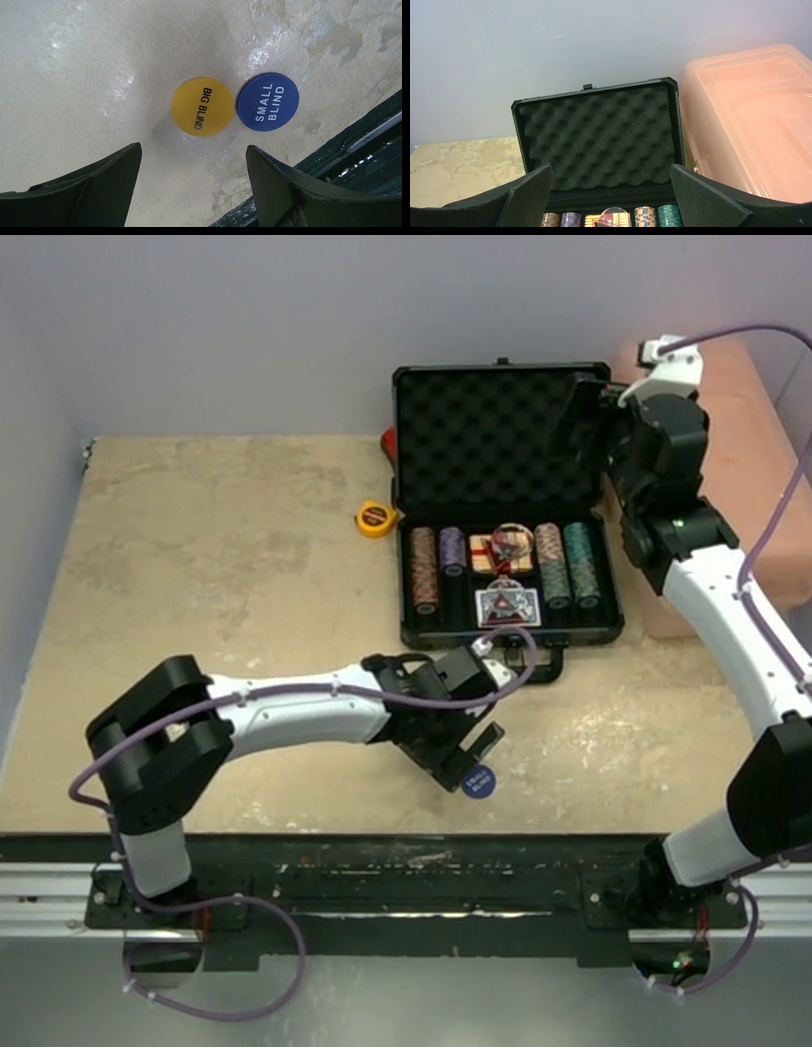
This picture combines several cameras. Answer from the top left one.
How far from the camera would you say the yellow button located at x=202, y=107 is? 15.4cm
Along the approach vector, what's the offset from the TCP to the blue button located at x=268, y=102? 3.0cm
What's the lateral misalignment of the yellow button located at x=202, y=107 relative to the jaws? right by 0.7cm
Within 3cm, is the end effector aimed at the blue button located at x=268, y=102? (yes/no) no
